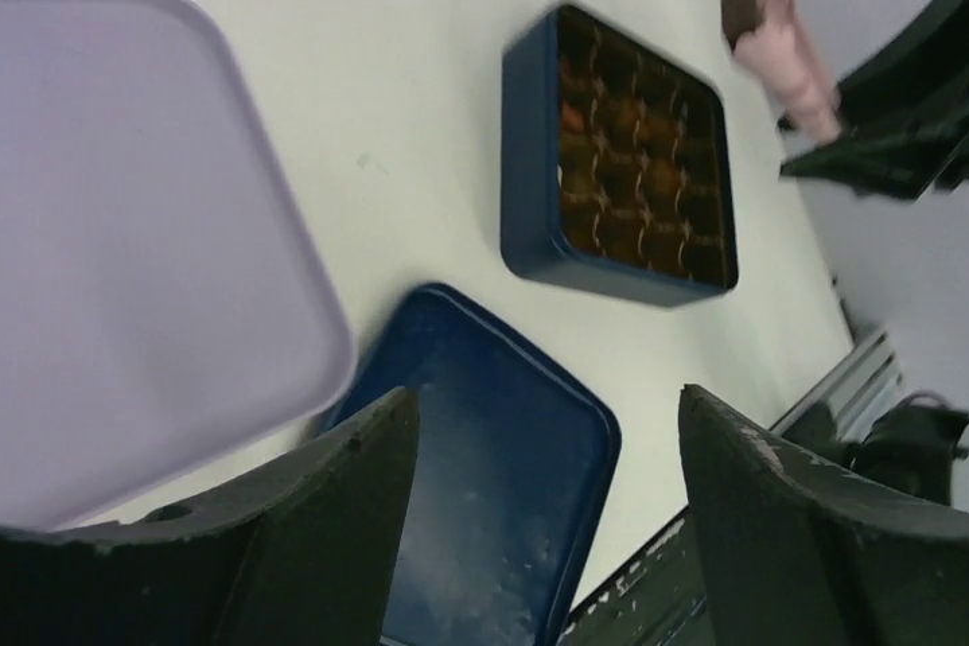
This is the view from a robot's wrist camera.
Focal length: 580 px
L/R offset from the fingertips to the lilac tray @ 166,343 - 172 millimeters left
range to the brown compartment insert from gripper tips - 314 millimeters
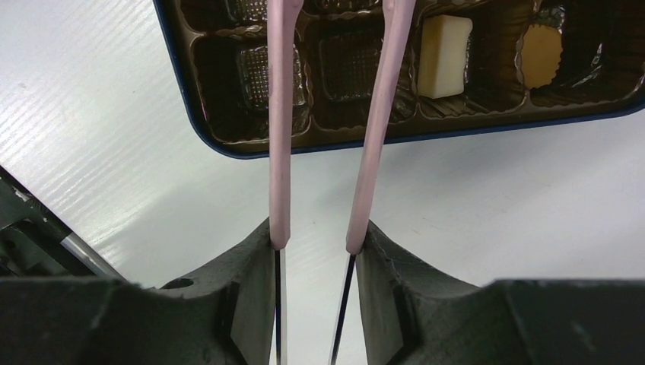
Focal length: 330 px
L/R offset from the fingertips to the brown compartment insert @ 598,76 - 123 millimeters right
